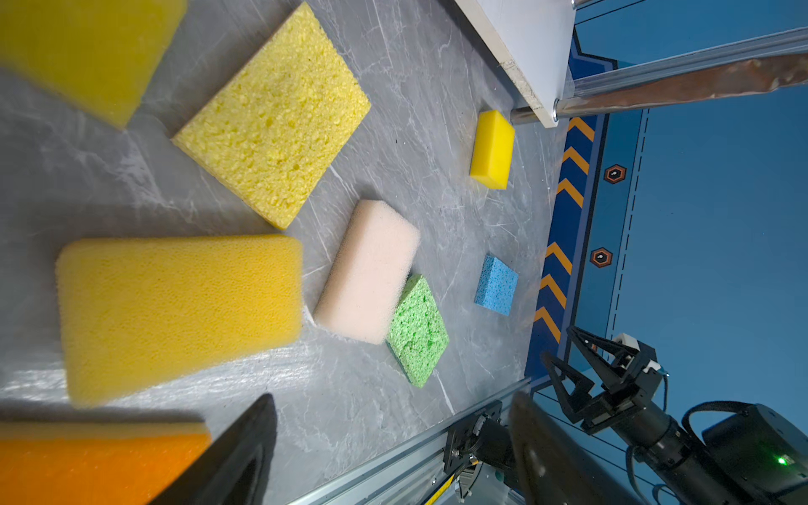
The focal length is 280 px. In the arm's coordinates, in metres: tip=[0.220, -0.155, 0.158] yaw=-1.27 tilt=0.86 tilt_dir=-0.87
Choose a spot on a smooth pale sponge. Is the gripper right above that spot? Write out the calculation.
Smooth pale sponge: pixel (366, 281)
Spot straight below the gripper: (247, 312)
Offset right in the image ≈ 0.097 m
Offset up in the image ≈ -0.001 m
Image right, in the arm's axes = (cos(yaw), sin(yaw)) = (cos(-1.27), sin(-1.27)) = (0.296, -0.955)
Image up, in the arm's axes = (-sin(yaw), cos(yaw)) = (0.955, 0.296)
Move = offset right · image right + offset up · image up = 0.097 · (0.296, -0.955) + (-0.001) · (0.955, 0.296) = (0.028, -0.093) m
Target = tip + move = (0.220, -0.155) + (0.028, -0.093) = (0.248, -0.248) m
Length of the move = √(0.028² + (-0.093)²) = 0.097 m
Lined up (within 0.02 m)? 0.097 ≥ 0.02, so no
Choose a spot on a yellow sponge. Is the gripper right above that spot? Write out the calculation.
Yellow sponge: pixel (267, 135)
Spot straight below the gripper: (247, 312)
Offset right in the image ≈ 0.023 m
Offset up in the image ≈ 0.102 m
Image right, in the arm's axes = (cos(yaw), sin(yaw)) = (cos(-1.27), sin(-1.27)) = (0.296, -0.955)
Image up, in the arm's axes = (-sin(yaw), cos(yaw)) = (0.955, 0.296)
Move = offset right · image right + offset up · image up = 0.023 · (0.296, -0.955) + 0.102 · (0.955, 0.296) = (0.104, 0.008) m
Target = tip + move = (0.220, -0.155) + (0.104, 0.008) = (0.324, -0.147) m
Length of the move = √(0.104² + 0.008²) = 0.104 m
Lined up (within 0.02 m)? 0.104 ≥ 0.02, so no
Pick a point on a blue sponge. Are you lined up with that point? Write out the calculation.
Blue sponge: pixel (498, 277)
Spot straight below the gripper: (247, 312)
Offset right in the image ≈ 0.394 m
Offset up in the image ≈ -0.057 m (as if seen from straight overhead; perspective puts the point's pixel above the landing spot)
Image right, in the arm's axes = (cos(yaw), sin(yaw)) = (cos(-1.27), sin(-1.27)) = (0.296, -0.955)
Image up, in the arm's axes = (-sin(yaw), cos(yaw)) = (0.955, 0.296)
Move = offset right · image right + offset up · image up = 0.394 · (0.296, -0.955) + (-0.057) · (0.955, 0.296) = (0.062, -0.393) m
Target = tip + move = (0.220, -0.155) + (0.062, -0.393) = (0.282, -0.548) m
Length of the move = √(0.062² + (-0.393)²) = 0.398 m
Lined up (within 0.02 m)? 0.398 ≥ 0.02, so no
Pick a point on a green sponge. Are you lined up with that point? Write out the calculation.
Green sponge: pixel (416, 339)
Spot straight below the gripper: (247, 312)
Offset right in the image ≈ 0.179 m
Offset up in the image ≈ -0.083 m
Image right, in the arm's axes = (cos(yaw), sin(yaw)) = (cos(-1.27), sin(-1.27)) = (0.296, -0.955)
Image up, in the arm's axes = (-sin(yaw), cos(yaw)) = (0.955, 0.296)
Move = offset right · image right + offset up · image up = 0.179 · (0.296, -0.955) + (-0.083) · (0.955, 0.296) = (-0.026, -0.196) m
Target = tip + move = (0.220, -0.155) + (-0.026, -0.196) = (0.194, -0.351) m
Length of the move = √((-0.026)² + (-0.196)²) = 0.198 m
Lined up (within 0.02 m)? 0.198 ≥ 0.02, so no
